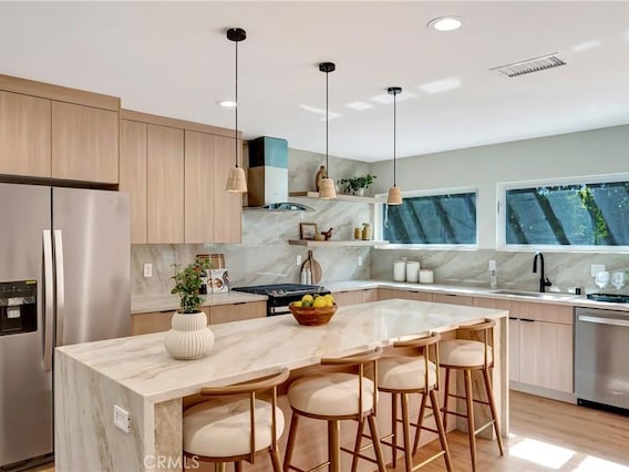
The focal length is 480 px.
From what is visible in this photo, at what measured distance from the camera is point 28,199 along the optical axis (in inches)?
121

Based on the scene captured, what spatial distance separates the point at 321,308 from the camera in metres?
2.79

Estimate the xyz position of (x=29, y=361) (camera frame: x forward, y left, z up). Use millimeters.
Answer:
(3068, 1812, -799)

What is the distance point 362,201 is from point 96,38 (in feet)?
12.3

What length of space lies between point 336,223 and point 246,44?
3.68 meters

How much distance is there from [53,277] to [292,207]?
2.41 metres

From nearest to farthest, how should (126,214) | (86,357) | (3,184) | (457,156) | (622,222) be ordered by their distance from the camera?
(86,357) < (3,184) < (126,214) < (622,222) < (457,156)

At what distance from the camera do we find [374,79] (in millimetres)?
3137

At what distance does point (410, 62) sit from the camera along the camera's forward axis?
9.34 ft

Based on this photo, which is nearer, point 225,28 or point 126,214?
point 225,28

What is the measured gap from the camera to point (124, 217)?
3.51 meters

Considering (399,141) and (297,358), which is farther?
(399,141)

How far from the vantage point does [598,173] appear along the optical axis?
4530 millimetres

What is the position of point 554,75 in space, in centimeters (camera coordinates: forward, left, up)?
(307, -152, 101)

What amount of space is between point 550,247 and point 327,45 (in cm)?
345

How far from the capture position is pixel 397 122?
4255mm

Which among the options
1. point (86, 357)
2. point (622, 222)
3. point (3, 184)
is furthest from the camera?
point (622, 222)

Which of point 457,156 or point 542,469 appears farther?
point 457,156

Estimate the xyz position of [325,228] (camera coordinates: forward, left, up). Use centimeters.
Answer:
(595, -13, 9)

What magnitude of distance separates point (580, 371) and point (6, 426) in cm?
432

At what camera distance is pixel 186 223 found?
14.0ft

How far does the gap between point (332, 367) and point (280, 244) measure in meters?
2.92

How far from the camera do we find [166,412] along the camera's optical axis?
1730 mm
